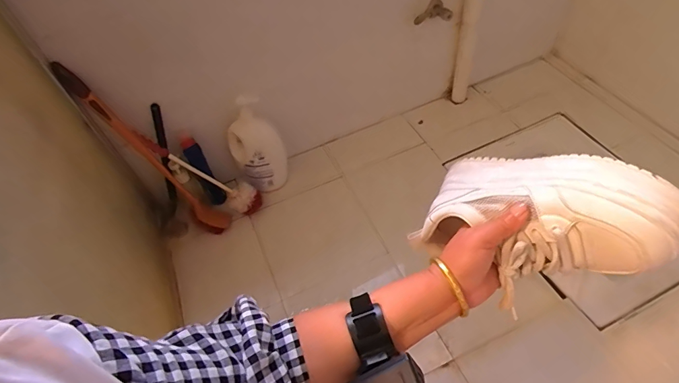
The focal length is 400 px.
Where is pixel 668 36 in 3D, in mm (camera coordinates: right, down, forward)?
(1027, -482, 1250)

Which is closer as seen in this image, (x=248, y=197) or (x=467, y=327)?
(x=467, y=327)

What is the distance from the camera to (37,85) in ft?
2.365

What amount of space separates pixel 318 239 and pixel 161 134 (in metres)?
0.532

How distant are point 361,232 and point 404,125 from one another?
0.391 meters

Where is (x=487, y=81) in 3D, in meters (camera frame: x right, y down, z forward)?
(0.526, -0.390, 1.426)

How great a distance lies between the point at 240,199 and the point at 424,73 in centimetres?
70.2

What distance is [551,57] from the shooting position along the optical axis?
139.1 centimetres

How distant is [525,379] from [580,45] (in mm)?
1104

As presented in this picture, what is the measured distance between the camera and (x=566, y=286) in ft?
3.199

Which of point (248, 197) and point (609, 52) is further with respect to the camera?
point (609, 52)

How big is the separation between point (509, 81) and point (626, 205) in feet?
3.992

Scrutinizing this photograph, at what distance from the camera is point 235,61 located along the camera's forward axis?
1.009 meters

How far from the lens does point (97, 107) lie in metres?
0.900

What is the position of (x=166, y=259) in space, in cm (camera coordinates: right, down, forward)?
(-46.9, 18.3, 108.2)

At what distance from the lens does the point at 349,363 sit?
38.2cm

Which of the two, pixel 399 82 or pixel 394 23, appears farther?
pixel 399 82

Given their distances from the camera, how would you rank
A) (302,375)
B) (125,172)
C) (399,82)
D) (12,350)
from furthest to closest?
(399,82) > (125,172) > (302,375) > (12,350)

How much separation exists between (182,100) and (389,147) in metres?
0.631

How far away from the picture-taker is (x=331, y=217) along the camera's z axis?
1254 mm

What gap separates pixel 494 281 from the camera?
40.2cm

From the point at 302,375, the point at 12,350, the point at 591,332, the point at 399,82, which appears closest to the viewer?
the point at 12,350

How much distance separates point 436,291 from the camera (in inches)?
14.99
